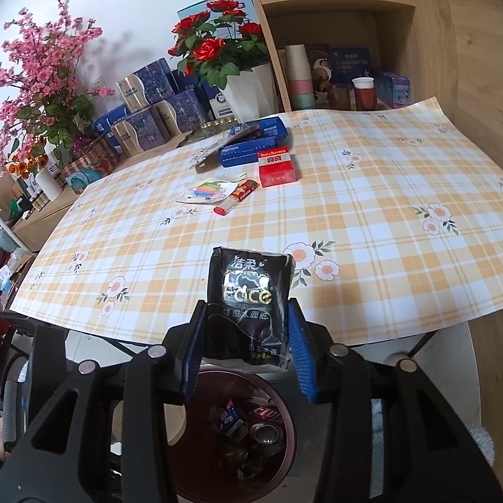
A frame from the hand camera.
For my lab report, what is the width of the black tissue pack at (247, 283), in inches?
1.6 inches
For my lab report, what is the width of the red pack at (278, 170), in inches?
2.2 inches
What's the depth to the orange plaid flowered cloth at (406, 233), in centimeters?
24.3 centimeters
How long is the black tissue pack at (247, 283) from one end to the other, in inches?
2.3 inches
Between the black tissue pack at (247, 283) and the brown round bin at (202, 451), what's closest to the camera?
The black tissue pack
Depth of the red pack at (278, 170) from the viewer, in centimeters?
36.1 centimeters
